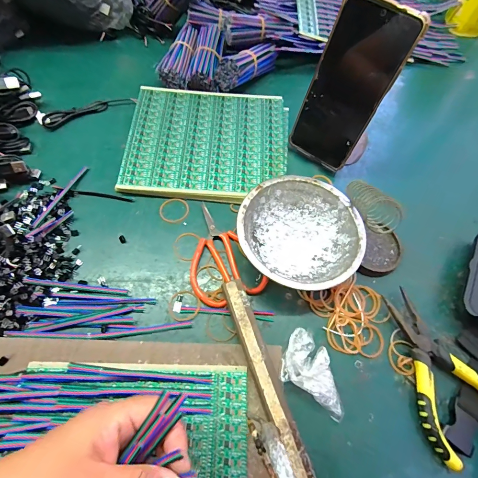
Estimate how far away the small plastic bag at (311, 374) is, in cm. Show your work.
Edge pixels: (296, 328), (338, 422)
Actual size ≈ 9.4 cm
Size in the image = √((338 - 296)² + (422 - 328)²) = 103 px
Focal length ≈ 300 px
Distance from the camera = focal length × actual size / size in the image = 300 × 9.4 / 103 = 27.4 cm
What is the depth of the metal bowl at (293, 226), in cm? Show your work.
Edge pixels: (236, 233), (366, 233)
Actual size ≈ 13.7 cm
Size in the image = 366 - 236 = 130 px
Distance from the camera = focal length × actual size / size in the image = 300 × 13.7 / 130 = 31.6 cm
